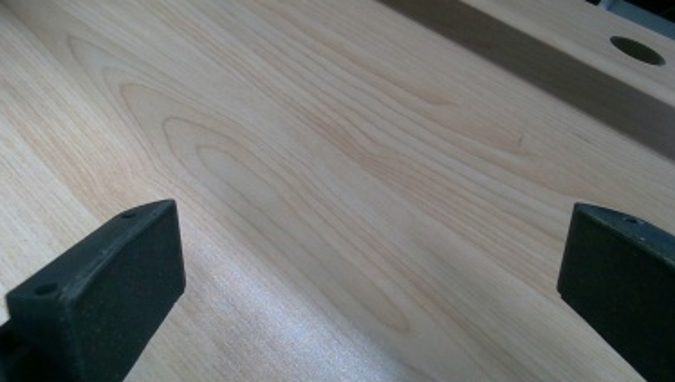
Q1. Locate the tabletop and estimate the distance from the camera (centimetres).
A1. (432,148), 27.1 cm

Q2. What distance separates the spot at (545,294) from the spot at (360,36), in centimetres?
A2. roughly 26.3 cm

